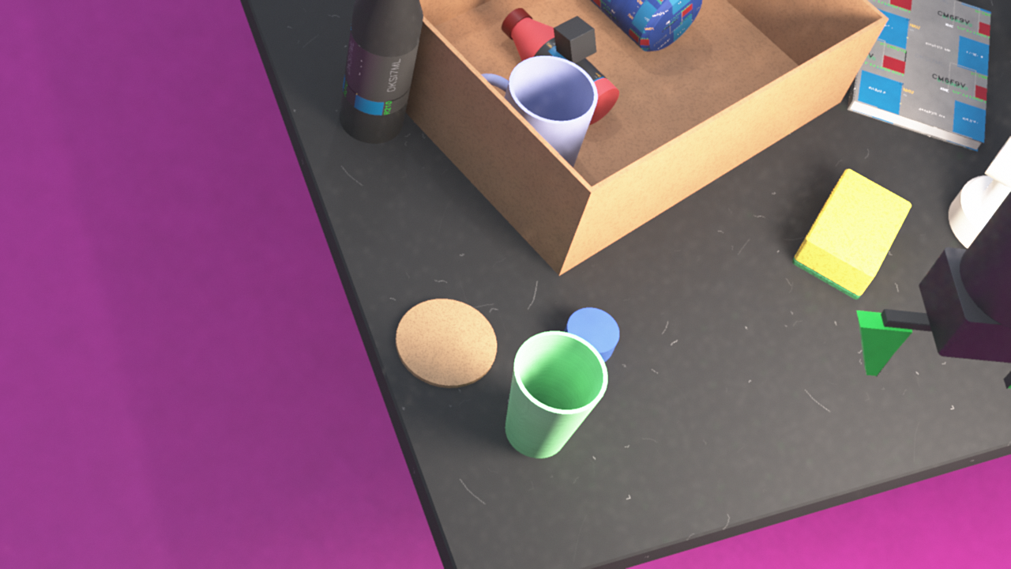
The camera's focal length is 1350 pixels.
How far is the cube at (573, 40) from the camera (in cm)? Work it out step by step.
Actual span ≈ 4.1 cm
Endpoints: (556, 49), (594, 30)
Apparent span = sqrt((594 - 556)^2 + (49 - 30)^2) = 42 px
Depth = focal length * actual span / apparent span = 1350 * 4.1 / 42 = 131.8 cm
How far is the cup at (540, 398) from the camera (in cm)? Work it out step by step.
Actual span ≈ 10.3 cm
Endpoints: (508, 439), (585, 342)
Apparent span = sqrt((585 - 508)^2 + (439 - 342)^2) = 124 px
Depth = focal length * actual span / apparent span = 1350 * 10.3 / 124 = 112.1 cm
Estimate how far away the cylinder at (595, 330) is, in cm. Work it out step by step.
Actual span ≈ 4.5 cm
Endpoints: (573, 313), (615, 345)
Apparent span = sqrt((615 - 573)^2 + (345 - 313)^2) = 53 px
Depth = focal length * actual span / apparent span = 1350 * 4.5 / 53 = 114.6 cm
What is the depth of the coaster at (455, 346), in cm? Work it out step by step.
Actual span ≈ 8.5 cm
Endpoints: (398, 327), (494, 359)
Apparent span = sqrt((494 - 398)^2 + (359 - 327)^2) = 101 px
Depth = focal length * actual span / apparent span = 1350 * 8.5 / 101 = 113.6 cm
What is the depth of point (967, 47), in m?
1.459
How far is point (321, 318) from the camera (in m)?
1.885
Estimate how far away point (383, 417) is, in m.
1.816
